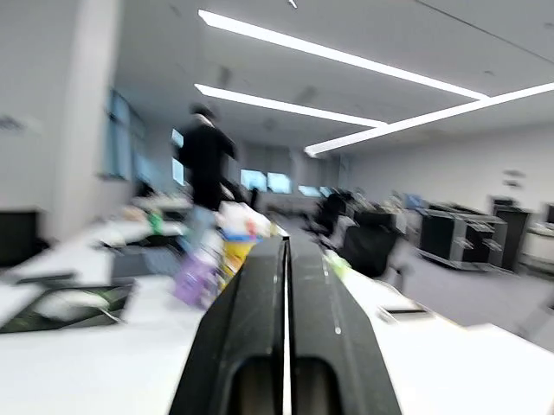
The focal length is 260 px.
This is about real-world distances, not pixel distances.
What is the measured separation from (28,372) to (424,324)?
0.792 metres

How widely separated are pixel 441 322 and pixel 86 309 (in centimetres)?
85.7

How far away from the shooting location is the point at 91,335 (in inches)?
20.12

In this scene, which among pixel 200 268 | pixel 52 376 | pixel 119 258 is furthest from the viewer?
pixel 119 258

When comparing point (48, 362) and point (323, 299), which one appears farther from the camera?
point (48, 362)

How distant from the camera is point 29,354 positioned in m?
0.436

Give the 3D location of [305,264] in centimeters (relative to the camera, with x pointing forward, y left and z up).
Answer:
(7.4, -0.7, -1.1)

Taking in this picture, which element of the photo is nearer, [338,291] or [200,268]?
[338,291]

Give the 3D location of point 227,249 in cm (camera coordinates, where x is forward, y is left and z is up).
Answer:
(55.8, 11.8, -5.0)

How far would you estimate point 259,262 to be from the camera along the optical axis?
0.075m

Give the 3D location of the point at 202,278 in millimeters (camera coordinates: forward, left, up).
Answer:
(649, 199, -131)

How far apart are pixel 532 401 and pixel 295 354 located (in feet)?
1.964

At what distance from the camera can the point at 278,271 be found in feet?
0.233

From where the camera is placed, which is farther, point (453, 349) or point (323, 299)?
point (453, 349)

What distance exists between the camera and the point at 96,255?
3.297 feet

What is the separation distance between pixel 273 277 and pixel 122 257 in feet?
3.592

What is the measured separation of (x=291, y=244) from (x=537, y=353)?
76.9 cm

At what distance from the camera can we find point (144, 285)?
2.533 ft

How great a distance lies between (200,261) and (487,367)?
0.648m

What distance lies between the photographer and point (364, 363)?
54mm

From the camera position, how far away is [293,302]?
0.063 metres

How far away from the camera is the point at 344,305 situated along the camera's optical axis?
0.064 meters

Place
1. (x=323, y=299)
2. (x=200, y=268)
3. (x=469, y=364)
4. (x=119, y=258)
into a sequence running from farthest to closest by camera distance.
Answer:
(x=119, y=258) > (x=200, y=268) > (x=469, y=364) > (x=323, y=299)
